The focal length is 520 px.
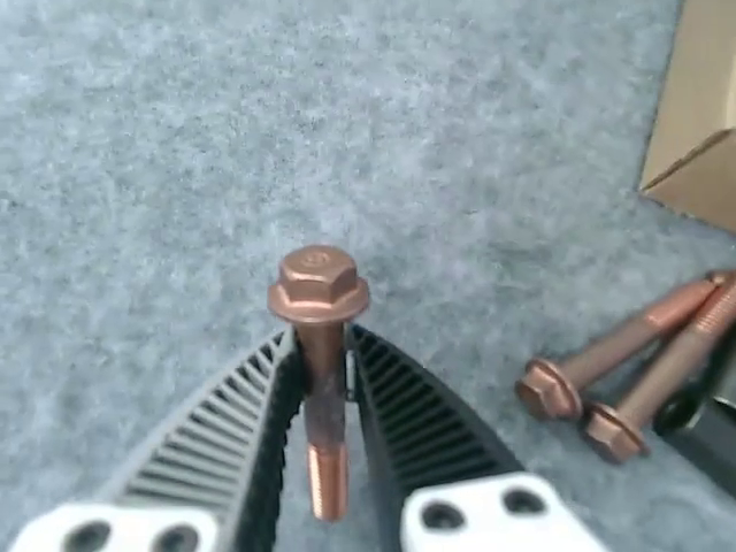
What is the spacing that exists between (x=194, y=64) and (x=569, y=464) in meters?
0.179

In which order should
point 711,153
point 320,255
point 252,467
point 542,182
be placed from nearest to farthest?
point 252,467 < point 320,255 < point 711,153 < point 542,182

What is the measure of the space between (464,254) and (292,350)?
75 mm

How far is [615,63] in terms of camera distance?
19.5 centimetres

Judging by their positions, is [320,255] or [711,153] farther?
[711,153]

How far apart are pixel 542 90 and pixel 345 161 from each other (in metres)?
0.078

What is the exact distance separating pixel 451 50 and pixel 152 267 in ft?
0.431

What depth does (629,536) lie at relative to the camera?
141 millimetres

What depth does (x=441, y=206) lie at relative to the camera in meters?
0.171

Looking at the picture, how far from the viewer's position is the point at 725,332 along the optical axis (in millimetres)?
152

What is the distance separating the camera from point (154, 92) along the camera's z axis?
18.1 cm

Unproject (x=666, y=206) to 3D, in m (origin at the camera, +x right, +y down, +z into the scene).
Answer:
(0.100, -0.024, 0.175)

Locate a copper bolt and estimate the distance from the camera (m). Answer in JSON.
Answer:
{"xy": [320, 293], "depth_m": 0.104}

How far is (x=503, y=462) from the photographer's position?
0.085 m

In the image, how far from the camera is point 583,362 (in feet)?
0.469

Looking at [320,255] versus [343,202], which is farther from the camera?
[343,202]

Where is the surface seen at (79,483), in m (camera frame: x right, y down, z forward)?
(-0.077, 0.055, 0.139)

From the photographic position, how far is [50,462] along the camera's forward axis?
141 mm
